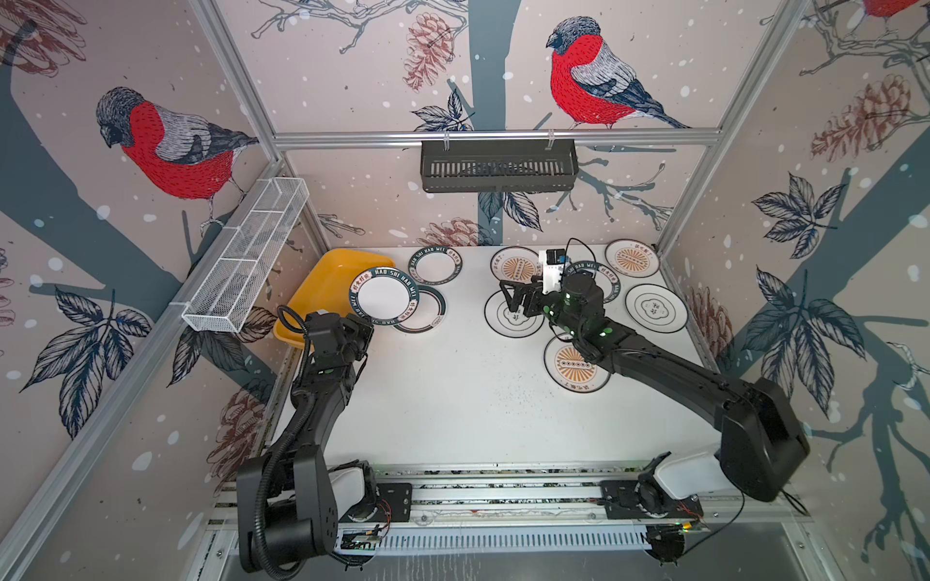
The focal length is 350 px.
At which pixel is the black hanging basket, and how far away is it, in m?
(501, 165), 1.070 m
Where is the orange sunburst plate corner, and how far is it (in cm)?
(630, 258), 118.9 cm
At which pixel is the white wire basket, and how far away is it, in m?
(227, 296), 0.716 m
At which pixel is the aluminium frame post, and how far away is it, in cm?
(248, 89), 82.7 cm
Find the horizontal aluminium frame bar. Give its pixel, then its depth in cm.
(283, 140), 94.2 cm
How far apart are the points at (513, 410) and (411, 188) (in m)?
0.710
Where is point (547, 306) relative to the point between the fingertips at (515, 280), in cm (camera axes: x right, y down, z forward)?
5.2, 5.1, -10.3
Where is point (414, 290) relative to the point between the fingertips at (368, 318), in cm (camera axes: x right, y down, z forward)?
10.1, -6.8, 7.7
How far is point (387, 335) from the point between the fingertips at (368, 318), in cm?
15.1
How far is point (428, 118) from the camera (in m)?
0.931
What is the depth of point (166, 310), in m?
0.628
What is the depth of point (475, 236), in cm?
123.2
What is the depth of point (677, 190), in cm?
108.4
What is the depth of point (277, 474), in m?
0.439
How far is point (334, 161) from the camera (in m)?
1.013
